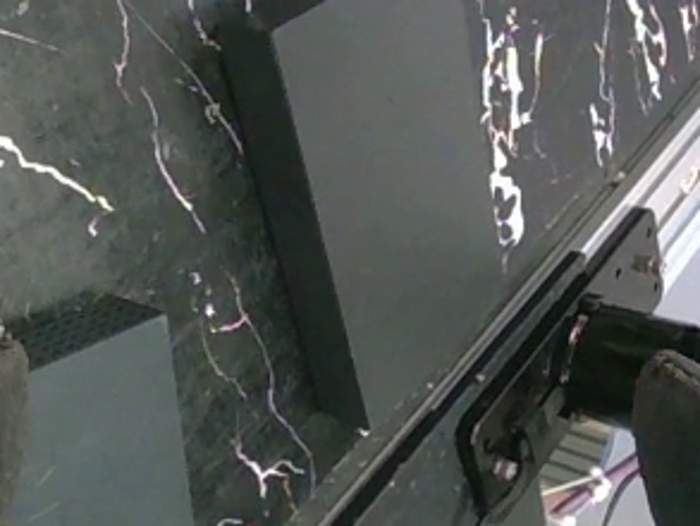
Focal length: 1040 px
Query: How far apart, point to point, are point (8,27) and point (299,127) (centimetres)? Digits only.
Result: 9.6
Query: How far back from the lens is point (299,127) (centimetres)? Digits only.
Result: 32.7
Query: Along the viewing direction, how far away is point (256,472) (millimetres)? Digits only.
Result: 383
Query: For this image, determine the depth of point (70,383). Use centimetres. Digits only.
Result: 27.7
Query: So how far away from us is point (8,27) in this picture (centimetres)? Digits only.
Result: 27.0
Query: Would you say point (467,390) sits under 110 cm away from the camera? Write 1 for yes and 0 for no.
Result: 1
